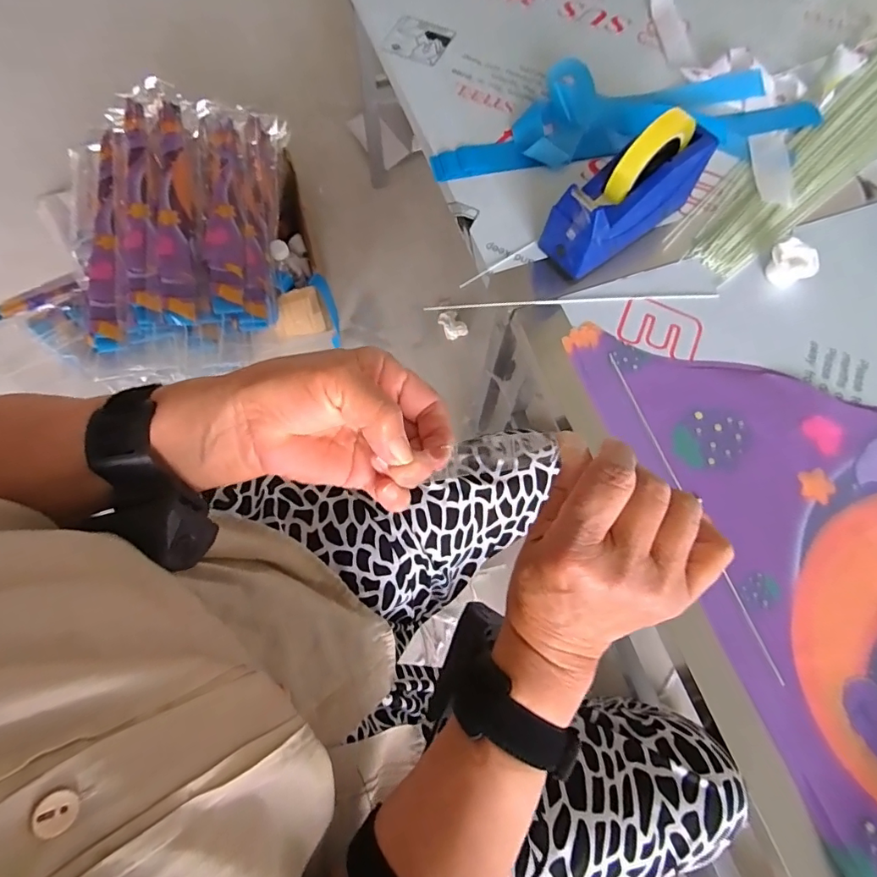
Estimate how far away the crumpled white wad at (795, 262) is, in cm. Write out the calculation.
Endpoints: (764, 268), (819, 268)
True span ≈ 6.7 cm
Span in the image = 819 − 764 = 55 px
Focal length ≈ 480 px
Distance from the camera = focal length × true span ÷ span in the image = 480 × 6.7 ÷ 55 = 58.5 cm
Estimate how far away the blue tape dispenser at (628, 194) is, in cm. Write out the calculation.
Endpoints: (548, 260), (706, 132)
True span ≈ 23.7 cm
Span in the image = √((706 − 548)² + (260 − 132)²) = 203 px
Distance from the camera = focal length × true span ÷ span in the image = 480 × 23.7 ÷ 203 = 56.0 cm
